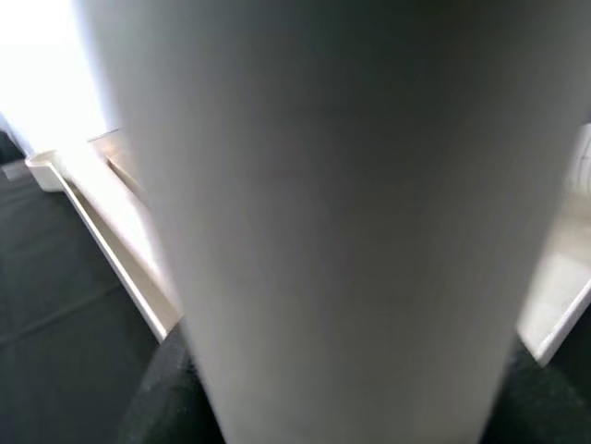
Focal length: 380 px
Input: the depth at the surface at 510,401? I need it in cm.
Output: 6.2
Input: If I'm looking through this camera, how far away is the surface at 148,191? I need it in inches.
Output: 2.3
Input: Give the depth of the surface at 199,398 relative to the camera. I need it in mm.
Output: 67
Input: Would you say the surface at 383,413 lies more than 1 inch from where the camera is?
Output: Yes.
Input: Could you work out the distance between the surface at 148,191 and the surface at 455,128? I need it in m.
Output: 0.044
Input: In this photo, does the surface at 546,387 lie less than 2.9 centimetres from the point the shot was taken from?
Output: No.
